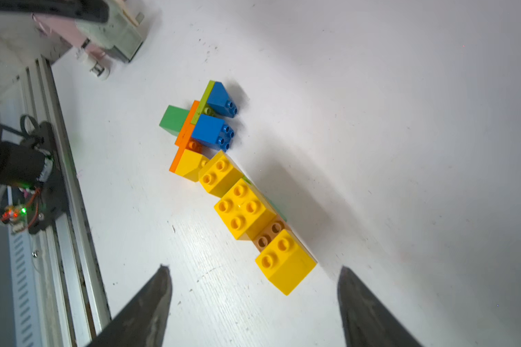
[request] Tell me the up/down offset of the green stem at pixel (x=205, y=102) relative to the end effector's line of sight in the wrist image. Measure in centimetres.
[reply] up by 0.3 centimetres
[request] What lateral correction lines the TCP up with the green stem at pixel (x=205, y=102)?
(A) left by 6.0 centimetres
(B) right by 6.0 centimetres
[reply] (A)
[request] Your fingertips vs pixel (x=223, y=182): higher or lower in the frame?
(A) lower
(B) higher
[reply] (A)
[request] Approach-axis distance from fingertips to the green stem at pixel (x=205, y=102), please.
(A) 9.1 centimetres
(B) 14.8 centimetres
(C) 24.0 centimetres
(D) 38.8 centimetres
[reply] (C)
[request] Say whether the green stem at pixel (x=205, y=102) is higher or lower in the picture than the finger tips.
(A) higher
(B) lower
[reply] (A)
